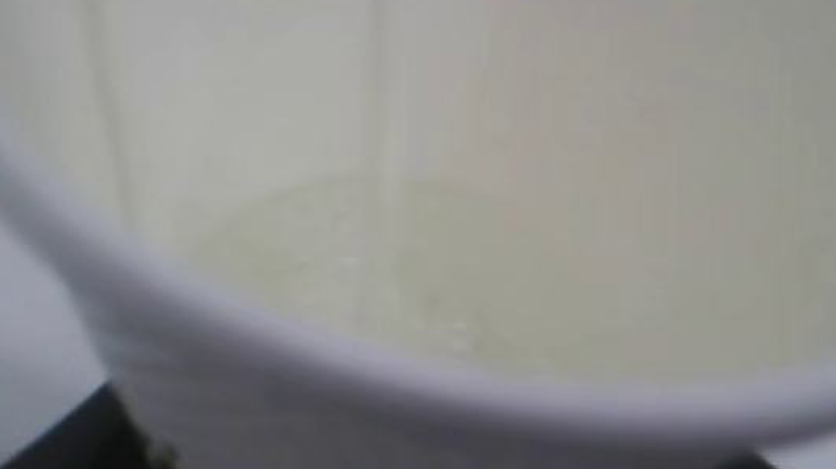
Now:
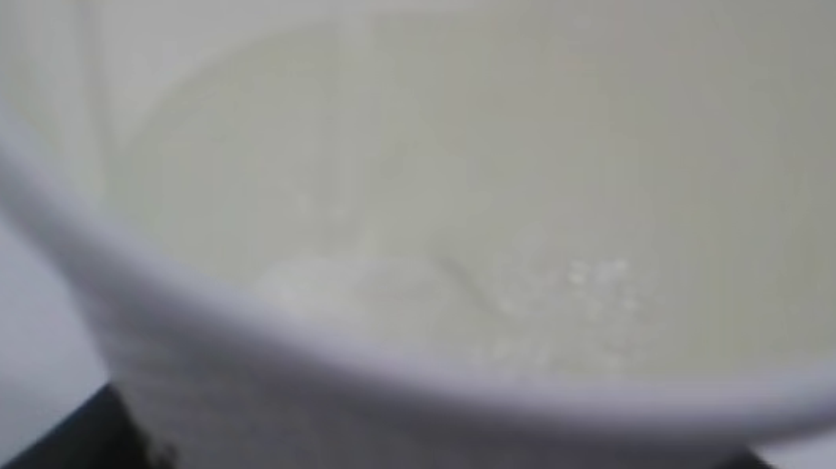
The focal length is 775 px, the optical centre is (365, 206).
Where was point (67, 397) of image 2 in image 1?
[72, 373]
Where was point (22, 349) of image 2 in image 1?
[28, 326]
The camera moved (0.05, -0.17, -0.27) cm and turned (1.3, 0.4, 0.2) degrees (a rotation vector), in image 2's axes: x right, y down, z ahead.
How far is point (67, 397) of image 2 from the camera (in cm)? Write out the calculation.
In image 1: (72, 373)
Lens distortion: small
With the camera's turn undone = (72, 373) rotated by (-1.3, -0.4, -0.2) degrees = (65, 393)
Disparity in y = 393 - 397 = -4 px, too small to triangulate
Depth ~ 22.0 cm
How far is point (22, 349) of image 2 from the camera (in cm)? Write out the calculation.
In image 1: (28, 326)
Lens distortion: small
With the camera's turn undone = (28, 326) rotated by (-1.3, -0.4, -0.2) degrees = (21, 346)
Disparity in y = 346 - 349 = -3 px, too small to triangulate
Depth ~ 23.1 cm
